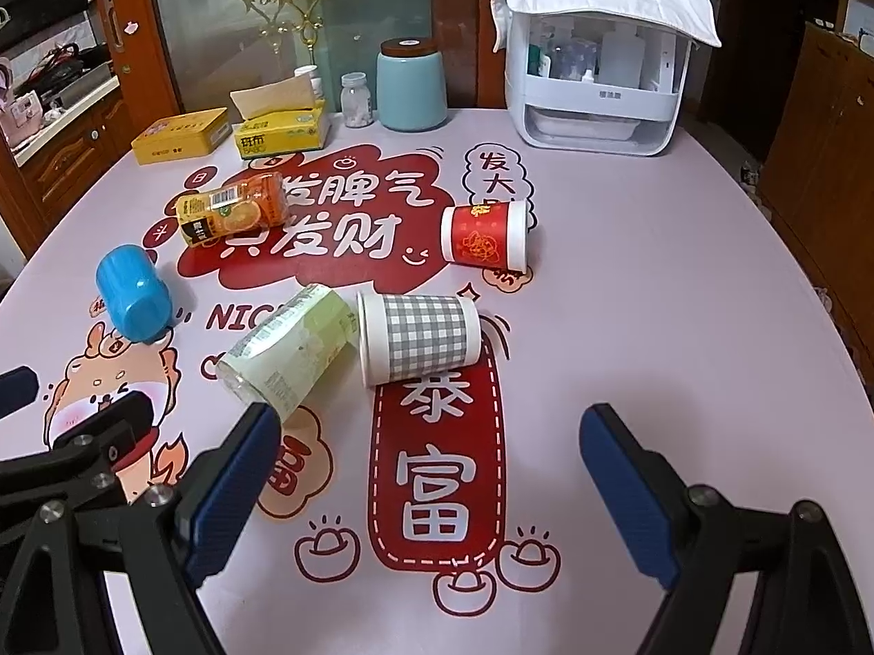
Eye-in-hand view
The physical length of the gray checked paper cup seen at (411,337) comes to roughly 8.4 centimeters.
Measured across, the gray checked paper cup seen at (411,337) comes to 5.6 centimeters.
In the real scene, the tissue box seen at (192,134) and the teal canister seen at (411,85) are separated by 37.5 centimeters, point to point.
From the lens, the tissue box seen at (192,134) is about 59.5 centimeters away.
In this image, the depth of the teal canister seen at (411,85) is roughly 56.6 centimeters.
